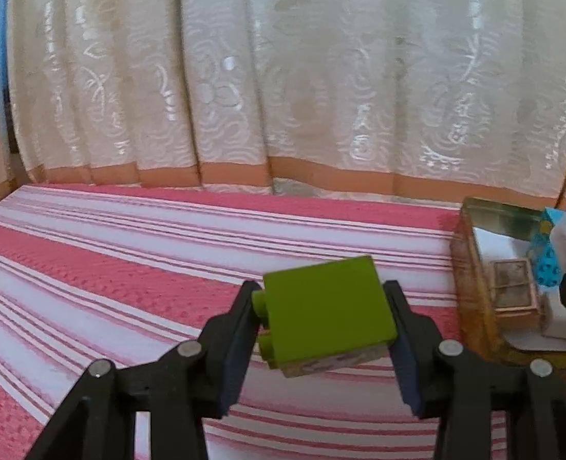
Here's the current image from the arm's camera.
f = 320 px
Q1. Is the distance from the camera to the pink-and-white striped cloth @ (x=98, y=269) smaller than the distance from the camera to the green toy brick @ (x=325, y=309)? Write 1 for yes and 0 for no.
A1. 0

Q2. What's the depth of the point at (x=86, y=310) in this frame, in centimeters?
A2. ~21.6 cm

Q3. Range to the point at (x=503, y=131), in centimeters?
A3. ~29.1 cm

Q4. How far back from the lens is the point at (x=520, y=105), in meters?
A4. ~0.288 m

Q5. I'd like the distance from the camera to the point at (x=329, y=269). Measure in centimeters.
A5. ~10.2 cm

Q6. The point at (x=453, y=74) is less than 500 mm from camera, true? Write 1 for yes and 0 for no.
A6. 1

